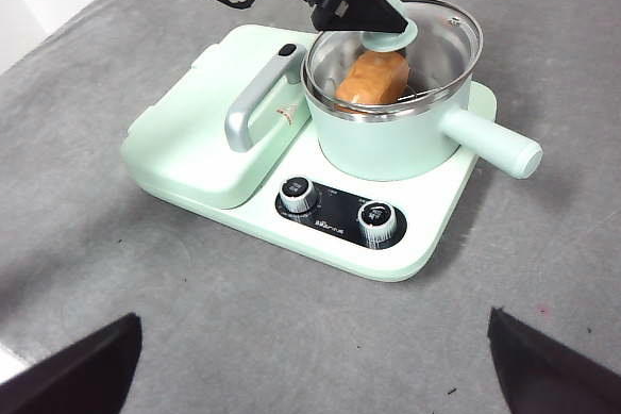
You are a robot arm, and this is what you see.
> Please say distance from gripper finger tip until the lid at [441, 56].
[A] 25.0 centimeters [B] 37.7 centimeters
[B] 37.7 centimeters
